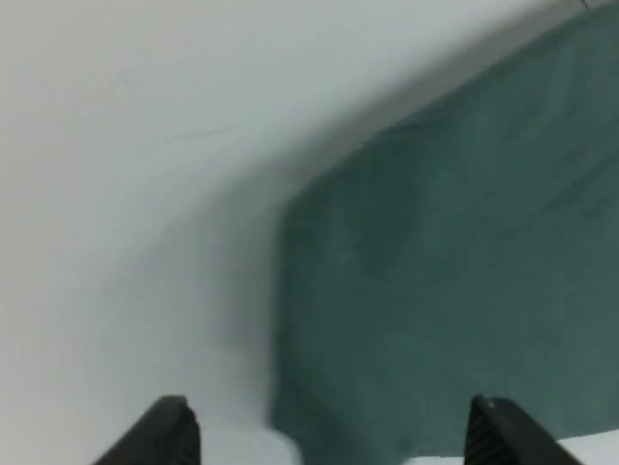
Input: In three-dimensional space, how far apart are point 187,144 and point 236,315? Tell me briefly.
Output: Estimated: 6.0 centimeters.
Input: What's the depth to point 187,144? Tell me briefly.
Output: Depth: 25.1 centimeters.
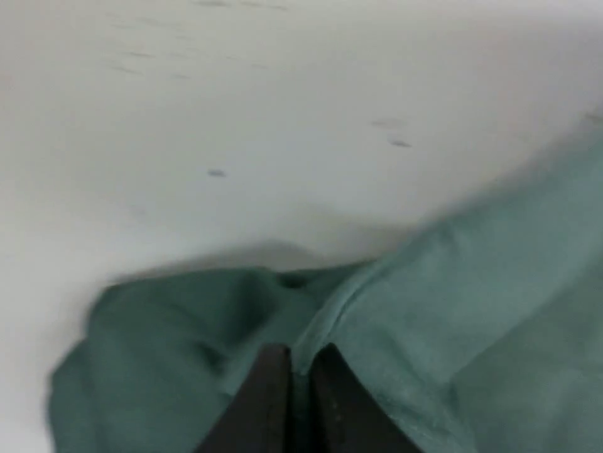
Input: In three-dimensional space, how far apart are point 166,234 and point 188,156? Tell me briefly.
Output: Estimated: 4.9 centimeters.
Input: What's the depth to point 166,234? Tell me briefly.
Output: Depth: 34.1 centimeters.
